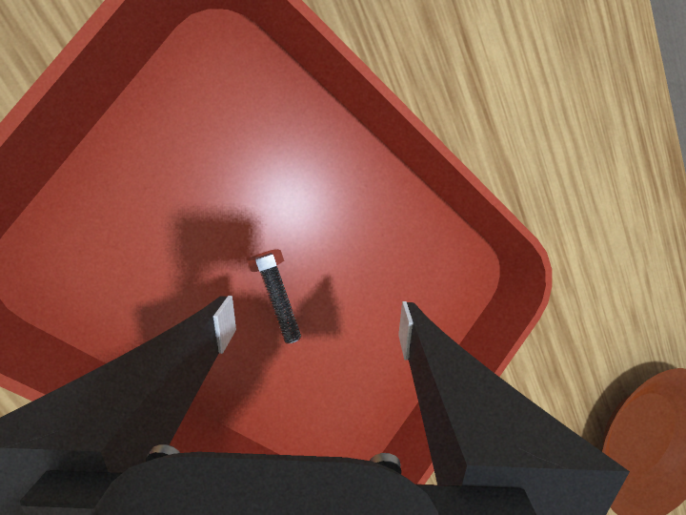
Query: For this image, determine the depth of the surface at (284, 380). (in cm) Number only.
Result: 22.2
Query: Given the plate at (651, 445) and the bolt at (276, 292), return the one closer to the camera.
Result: bolt
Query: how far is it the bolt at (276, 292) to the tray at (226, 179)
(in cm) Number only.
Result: 7.7
